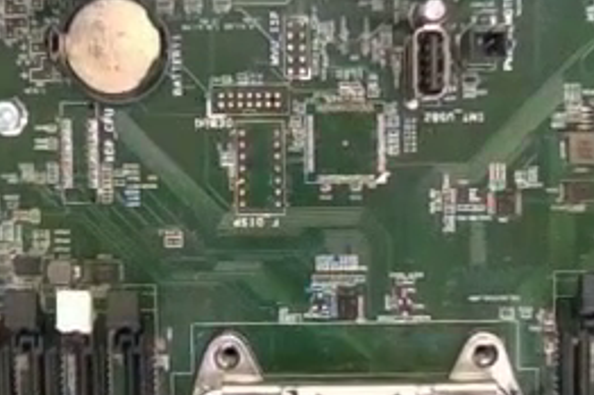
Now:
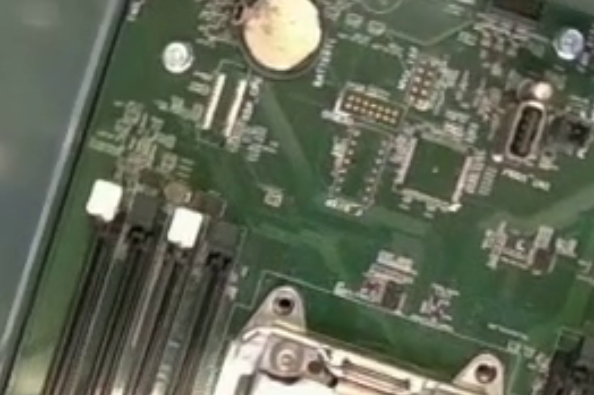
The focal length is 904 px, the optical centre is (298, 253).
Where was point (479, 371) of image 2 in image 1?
[476, 355]
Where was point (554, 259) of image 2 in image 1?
[519, 198]
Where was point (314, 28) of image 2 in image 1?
[148, 31]
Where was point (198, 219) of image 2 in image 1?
[86, 296]
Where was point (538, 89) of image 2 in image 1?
[428, 9]
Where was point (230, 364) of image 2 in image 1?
out of view
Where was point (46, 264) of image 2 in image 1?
out of view
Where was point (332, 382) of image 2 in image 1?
out of view
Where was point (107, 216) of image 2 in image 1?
out of view
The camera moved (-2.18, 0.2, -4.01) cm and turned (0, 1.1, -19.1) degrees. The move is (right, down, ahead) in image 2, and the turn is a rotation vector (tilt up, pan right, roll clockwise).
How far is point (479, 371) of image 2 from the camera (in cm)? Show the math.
Same point in image 1: (476, 355)
Lens distortion: small
Without the rotation = (476, 355) rotated by (0, -1.1, 19.1) degrees = (415, 404)
Parallax in x = 415 - 479 = -64 px
Pixels from centre = 415 - 298 = 117 px
Depth = (focal length * move right - pixels from centre * move ahead) / parallax = (904 * (-2.18) - 117 * (-4.01)) / (-64) = (-1970.72 - (-469.17)) / (-64) = -1501.55 / (-64) = 23.5 cm
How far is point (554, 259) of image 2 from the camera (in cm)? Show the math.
Same point in image 1: (519, 198)
Lens distortion: small
Without the rotation = (519, 198) rotated by (0, -1.1, 19.1) degrees = (507, 270)
Parallax in x = 507 - 554 = -47 px
Pixels from centre = 507 - 298 = 209 px
Depth = (focal length * move right - pixels from centre * move ahead) / parallax = (904 * (-2.18) - 209 * (-4.01)) / (-47) = (-1970.72 - (-838.09)) / (-47) = -1132.63 / (-47) = 24.1 cm
